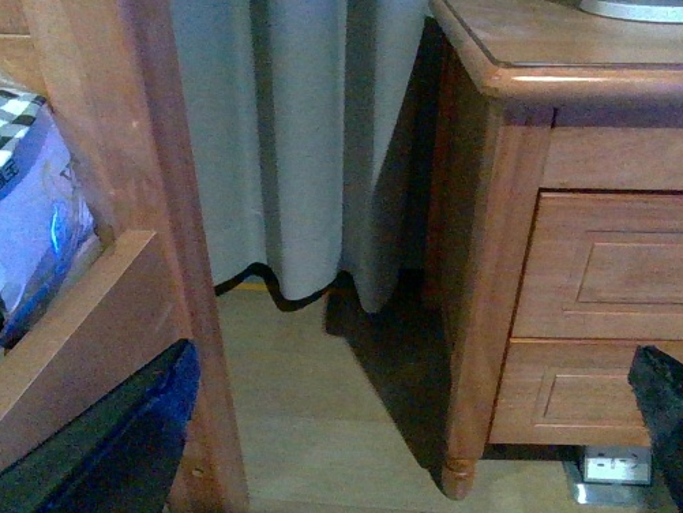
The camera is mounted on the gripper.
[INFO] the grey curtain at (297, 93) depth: 71.1 cm
